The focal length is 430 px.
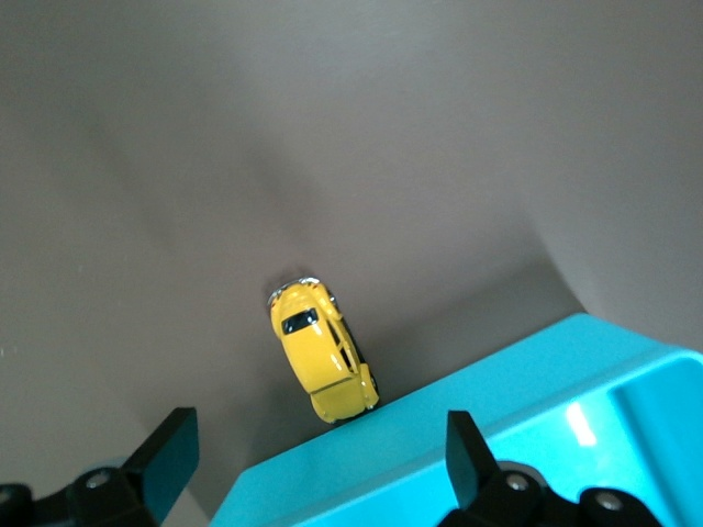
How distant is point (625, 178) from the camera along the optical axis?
0.947ft

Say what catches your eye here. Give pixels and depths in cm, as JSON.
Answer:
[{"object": "car", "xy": [320, 356], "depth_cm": 28.3}]

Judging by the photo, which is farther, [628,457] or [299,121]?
[628,457]

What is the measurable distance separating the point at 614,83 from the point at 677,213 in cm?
10.0

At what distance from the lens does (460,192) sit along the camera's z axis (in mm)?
294

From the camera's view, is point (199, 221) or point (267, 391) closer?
point (199, 221)

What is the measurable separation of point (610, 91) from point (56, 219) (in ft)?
1.296

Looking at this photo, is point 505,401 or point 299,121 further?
point 299,121

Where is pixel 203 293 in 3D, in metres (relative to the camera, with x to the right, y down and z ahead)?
(-0.111, 0.021, 0.314)

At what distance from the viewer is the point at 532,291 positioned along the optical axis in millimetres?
306

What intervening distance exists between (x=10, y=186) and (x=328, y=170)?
230 millimetres

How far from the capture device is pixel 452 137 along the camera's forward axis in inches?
11.30

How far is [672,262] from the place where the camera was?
0.299 metres

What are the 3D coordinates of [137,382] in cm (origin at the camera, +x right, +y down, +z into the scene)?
(-16.9, 9.2, 32.9)

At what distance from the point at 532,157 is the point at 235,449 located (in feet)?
1.027

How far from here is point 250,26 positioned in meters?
0.277

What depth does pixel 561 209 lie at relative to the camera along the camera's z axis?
29.4 centimetres

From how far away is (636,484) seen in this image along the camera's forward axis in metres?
0.333
